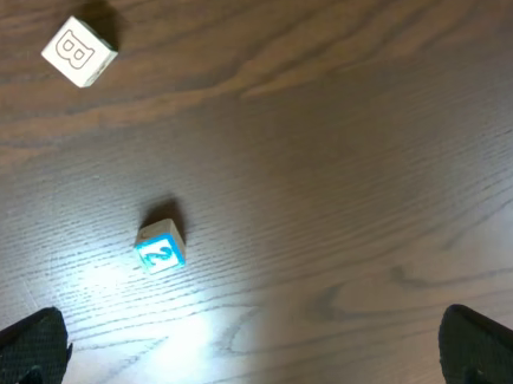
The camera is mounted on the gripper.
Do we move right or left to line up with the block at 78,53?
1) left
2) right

1

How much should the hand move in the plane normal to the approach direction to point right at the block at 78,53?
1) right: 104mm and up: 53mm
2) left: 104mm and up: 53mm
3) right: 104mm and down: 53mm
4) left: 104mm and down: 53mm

2

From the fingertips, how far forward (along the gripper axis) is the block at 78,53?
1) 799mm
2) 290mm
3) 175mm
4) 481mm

3

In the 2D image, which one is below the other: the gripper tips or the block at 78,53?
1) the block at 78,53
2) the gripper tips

2

